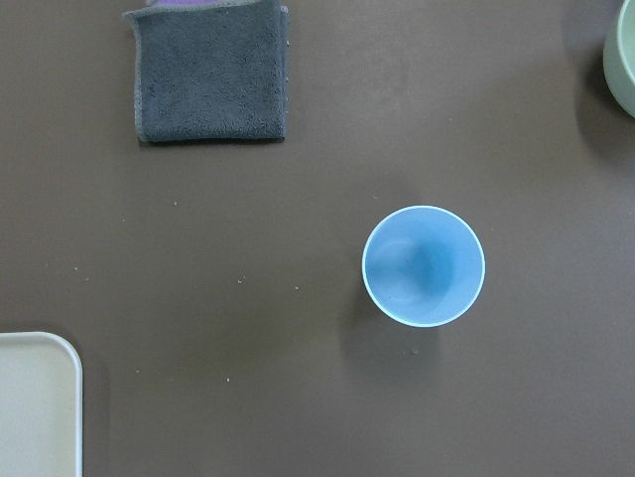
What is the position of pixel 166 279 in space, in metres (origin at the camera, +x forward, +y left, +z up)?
(0.372, 0.124, -0.035)

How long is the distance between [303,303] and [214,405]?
0.105m

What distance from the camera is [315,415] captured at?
35.8cm

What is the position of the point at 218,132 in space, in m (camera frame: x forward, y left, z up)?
(0.375, 0.082, 0.085)

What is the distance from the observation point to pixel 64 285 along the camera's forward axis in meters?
0.373

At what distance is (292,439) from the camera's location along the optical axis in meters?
0.356

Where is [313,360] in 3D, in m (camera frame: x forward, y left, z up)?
(0.363, 0.005, -0.097)

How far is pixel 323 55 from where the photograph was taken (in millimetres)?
394

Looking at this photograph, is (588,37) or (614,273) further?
(588,37)

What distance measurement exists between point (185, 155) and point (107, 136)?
0.068 meters

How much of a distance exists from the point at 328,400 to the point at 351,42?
0.299 metres

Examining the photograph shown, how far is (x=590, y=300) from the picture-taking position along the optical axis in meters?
0.366

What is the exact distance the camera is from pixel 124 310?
1.213 ft

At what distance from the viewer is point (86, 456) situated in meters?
0.356

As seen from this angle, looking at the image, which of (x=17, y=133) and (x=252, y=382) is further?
(x=17, y=133)

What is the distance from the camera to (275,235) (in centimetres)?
37.5

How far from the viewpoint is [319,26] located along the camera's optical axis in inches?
15.66

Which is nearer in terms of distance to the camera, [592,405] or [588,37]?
[592,405]

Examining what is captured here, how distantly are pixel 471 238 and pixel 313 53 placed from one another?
21.6 cm

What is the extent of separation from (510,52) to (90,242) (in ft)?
1.272

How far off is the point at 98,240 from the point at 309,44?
242mm
